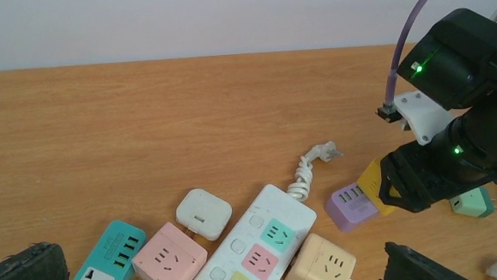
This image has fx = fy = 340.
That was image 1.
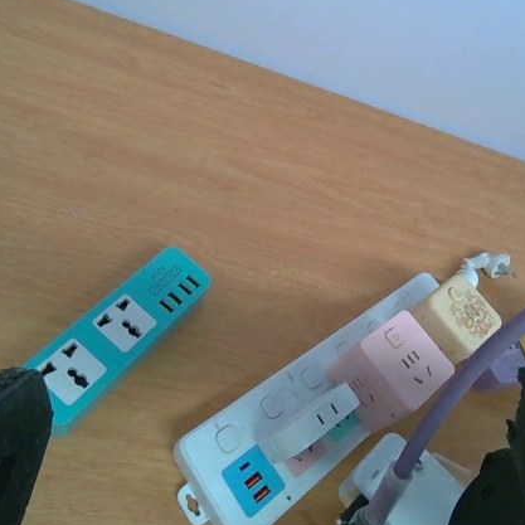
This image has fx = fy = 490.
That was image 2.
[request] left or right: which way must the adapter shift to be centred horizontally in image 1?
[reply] right
